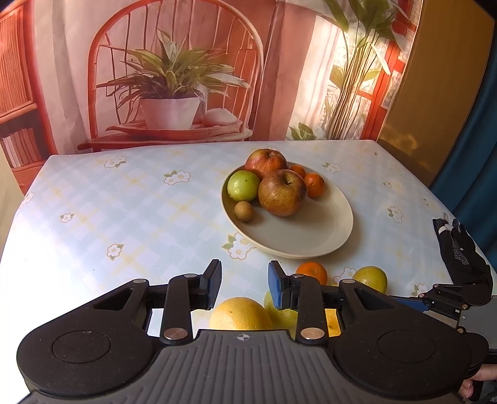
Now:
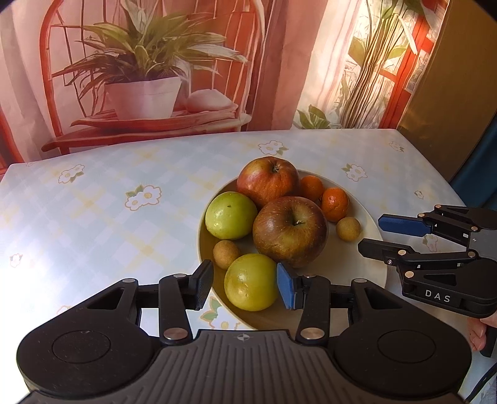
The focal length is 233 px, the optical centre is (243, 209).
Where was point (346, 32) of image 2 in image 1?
[327, 62]
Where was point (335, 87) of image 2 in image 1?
[320, 107]
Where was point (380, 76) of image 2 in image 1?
[357, 96]
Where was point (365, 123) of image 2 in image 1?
[347, 136]
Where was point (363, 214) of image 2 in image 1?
[337, 193]
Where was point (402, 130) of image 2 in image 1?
[381, 141]
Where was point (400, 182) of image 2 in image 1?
[370, 176]
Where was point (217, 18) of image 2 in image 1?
[229, 53]
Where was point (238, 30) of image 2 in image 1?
[244, 63]
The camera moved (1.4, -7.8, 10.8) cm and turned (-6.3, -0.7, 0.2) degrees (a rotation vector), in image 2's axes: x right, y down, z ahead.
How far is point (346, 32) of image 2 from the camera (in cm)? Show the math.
Match in image 1: (327, 62)
Lens distortion: too large to triangulate
Depth by eye ≈ 34.5 cm
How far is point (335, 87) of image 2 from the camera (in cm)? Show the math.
Match in image 1: (320, 107)
Lens distortion: too large to triangulate
Depth by eye ≈ 46.1 cm
